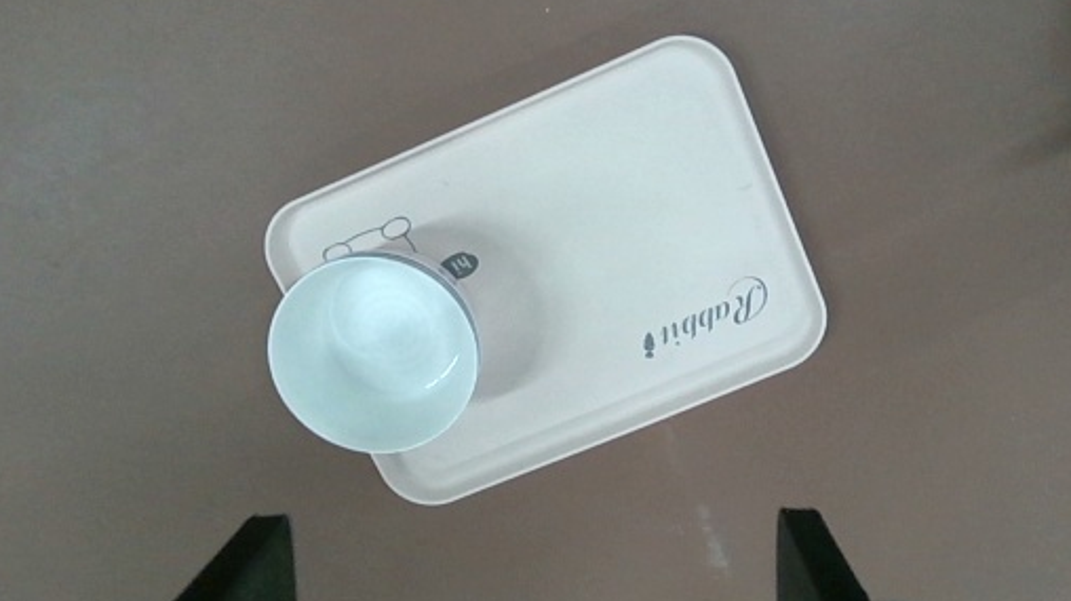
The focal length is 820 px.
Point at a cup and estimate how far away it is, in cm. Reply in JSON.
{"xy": [376, 344], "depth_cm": 50.6}
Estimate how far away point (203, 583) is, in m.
0.123
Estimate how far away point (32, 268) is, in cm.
51.0
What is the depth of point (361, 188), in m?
0.497
